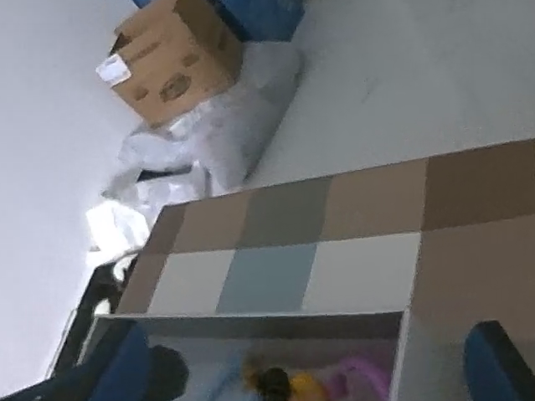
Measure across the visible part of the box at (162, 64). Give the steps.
Physical span ≈ 29.7 cm
Endpoints: (120, 97), (222, 20)
Span in pixels = sqrt((222 - 120)^2 + (97 - 20)^2) = 128 px
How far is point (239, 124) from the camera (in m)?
1.105
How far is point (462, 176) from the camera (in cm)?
27.0
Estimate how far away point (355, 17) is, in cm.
130.3
